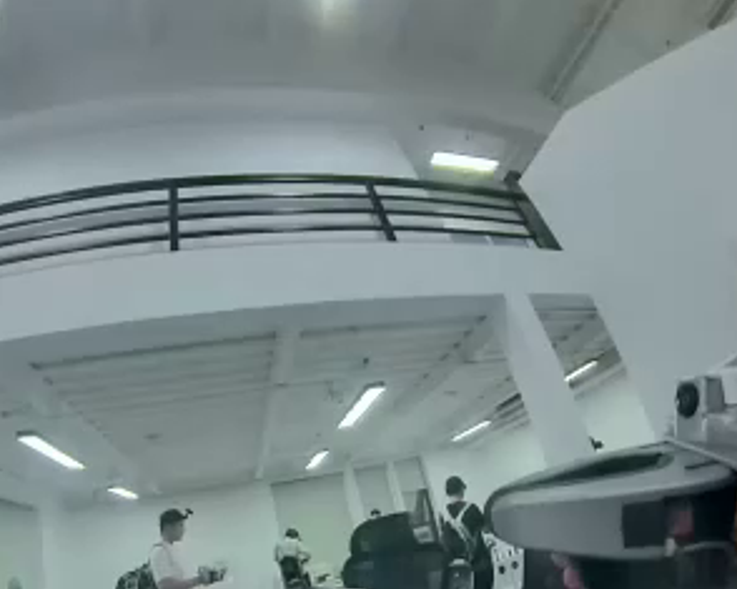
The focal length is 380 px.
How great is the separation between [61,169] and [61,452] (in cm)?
254.0

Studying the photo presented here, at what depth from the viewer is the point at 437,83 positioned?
3882 mm

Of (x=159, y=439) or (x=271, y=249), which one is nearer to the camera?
(x=271, y=249)

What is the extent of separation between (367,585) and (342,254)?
1.827 m

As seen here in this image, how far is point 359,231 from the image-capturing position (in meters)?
2.879

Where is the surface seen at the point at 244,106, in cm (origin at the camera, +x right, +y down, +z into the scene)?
(-110.5, -184.3, 349.6)

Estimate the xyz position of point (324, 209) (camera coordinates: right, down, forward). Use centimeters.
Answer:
(-30.8, -62.9, 282.7)

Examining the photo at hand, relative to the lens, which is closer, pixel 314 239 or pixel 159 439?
pixel 314 239

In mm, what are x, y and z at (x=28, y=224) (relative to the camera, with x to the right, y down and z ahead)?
(-2305, -648, 2091)

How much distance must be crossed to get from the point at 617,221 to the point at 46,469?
6.531 metres

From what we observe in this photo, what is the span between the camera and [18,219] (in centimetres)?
210.0

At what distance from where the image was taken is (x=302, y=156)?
347.9 cm

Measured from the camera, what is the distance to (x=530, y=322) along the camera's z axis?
2571 mm

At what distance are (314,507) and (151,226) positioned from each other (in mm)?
5160

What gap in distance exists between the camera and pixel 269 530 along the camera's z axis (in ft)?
16.995

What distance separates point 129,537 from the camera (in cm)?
432.6

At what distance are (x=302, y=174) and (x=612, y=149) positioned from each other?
2.142 meters

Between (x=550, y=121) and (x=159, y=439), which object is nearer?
(x=159, y=439)

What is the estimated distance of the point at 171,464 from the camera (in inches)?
170.30

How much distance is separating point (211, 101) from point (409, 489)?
6.346 m

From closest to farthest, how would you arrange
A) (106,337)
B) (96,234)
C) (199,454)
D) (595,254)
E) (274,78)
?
1. (106,337)
2. (96,234)
3. (595,254)
4. (274,78)
5. (199,454)

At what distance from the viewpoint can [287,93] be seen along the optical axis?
11.658ft

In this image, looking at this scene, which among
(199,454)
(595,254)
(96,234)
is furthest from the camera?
(199,454)
